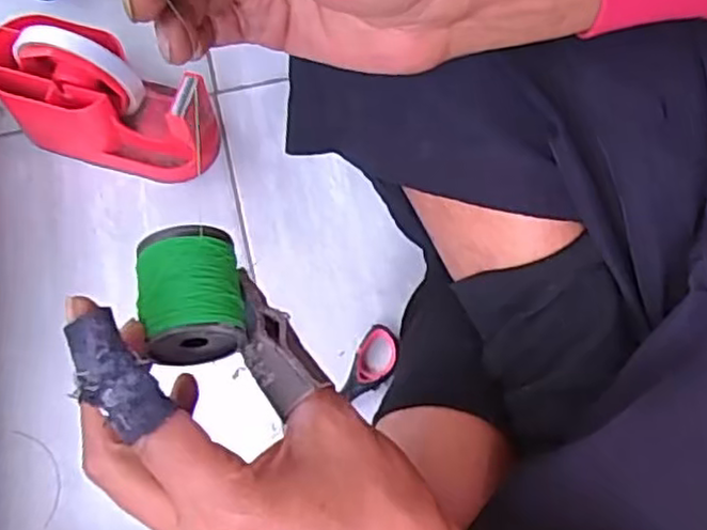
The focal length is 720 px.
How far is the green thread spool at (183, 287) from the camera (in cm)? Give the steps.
Edges: (189, 225), (189, 365)
Physical span: about 6.1 cm
Span in pixels = 365 - 225 = 140 px
Depth = focal length * physical span / span in pixels = 720 * 6.1 / 140 = 31.4 cm
